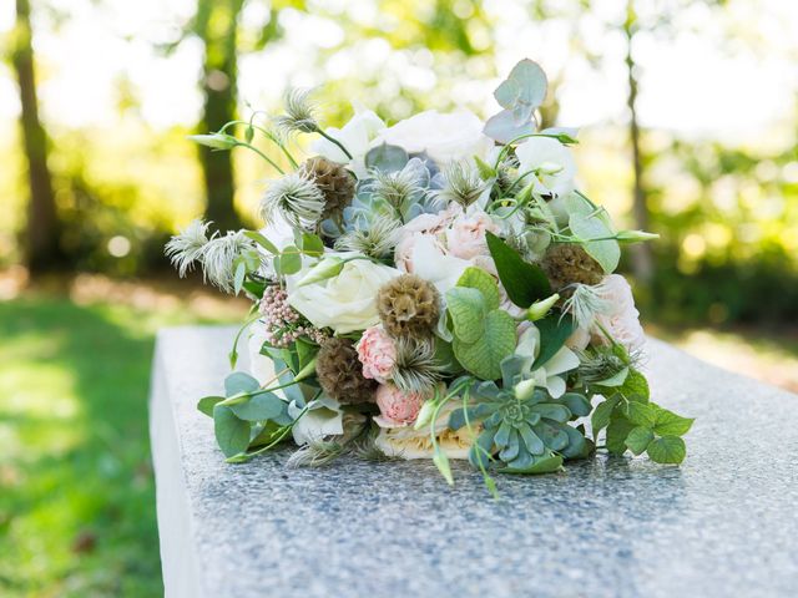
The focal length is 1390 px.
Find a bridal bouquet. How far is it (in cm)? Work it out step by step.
Location: (429, 295)
Edge pixels: (190, 224), (691, 422)
Size in the image = sqrt((691 - 190)^2 + (422 - 224)^2) = 539 px
Real size: about 36.0 cm
Distance from the camera = focal length * real size / size in the image = 1390 * 36.0 / 539 = 92.8 cm
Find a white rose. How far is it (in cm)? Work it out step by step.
Location: (440, 136)
Edge pixels: (380, 133), (491, 140)
Size in the image = sqrt((491 - 380)^2 + (140 - 133)^2) = 111 px
Real size: about 7.9 cm
Distance from the camera = focal length * real size / size in the image = 1390 * 7.9 / 111 = 98.9 cm
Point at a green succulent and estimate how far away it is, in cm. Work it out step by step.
Location: (523, 422)
Edge pixels: (455, 410), (591, 446)
Size in the image = sqrt((591 - 455)^2 + (446 - 410)^2) = 141 px
Real size: about 9.1 cm
Distance from the camera = focal length * real size / size in the image = 1390 * 9.1 / 141 = 89.7 cm
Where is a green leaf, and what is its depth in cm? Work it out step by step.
Location: (594, 229)
Edge pixels: (570, 194), (615, 268)
Size in the image = sqrt((615 - 570)^2 + (268 - 194)^2) = 87 px
Real size: about 5.7 cm
Distance from the camera = focal length * real size / size in the image = 1390 * 5.7 / 87 = 91.1 cm
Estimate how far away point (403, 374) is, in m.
0.901
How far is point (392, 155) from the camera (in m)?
0.978
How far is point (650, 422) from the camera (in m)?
0.924
